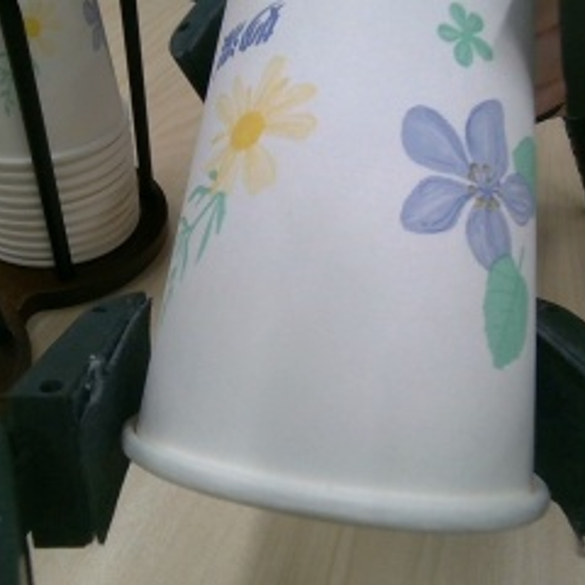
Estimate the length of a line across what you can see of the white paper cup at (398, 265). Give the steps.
True span ≈ 4.4 cm
Edges: (171, 265), (535, 265)
Span in the image = 535 - 171 = 364 px
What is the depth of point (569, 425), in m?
0.07
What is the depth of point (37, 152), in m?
0.18
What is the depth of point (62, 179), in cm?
19.5
